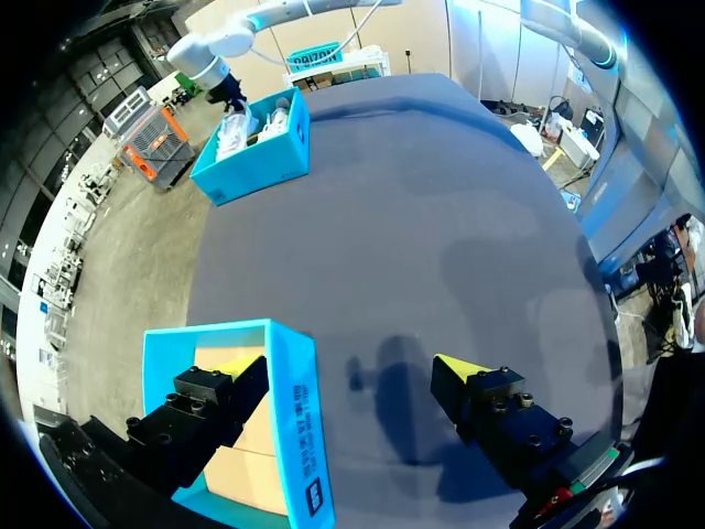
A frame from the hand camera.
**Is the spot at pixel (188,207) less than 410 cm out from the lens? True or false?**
True

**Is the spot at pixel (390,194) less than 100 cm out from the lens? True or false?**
True

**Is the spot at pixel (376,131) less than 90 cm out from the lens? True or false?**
True

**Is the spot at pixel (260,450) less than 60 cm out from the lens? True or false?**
True

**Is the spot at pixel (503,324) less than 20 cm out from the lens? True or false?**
False

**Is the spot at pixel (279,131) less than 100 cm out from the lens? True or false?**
True

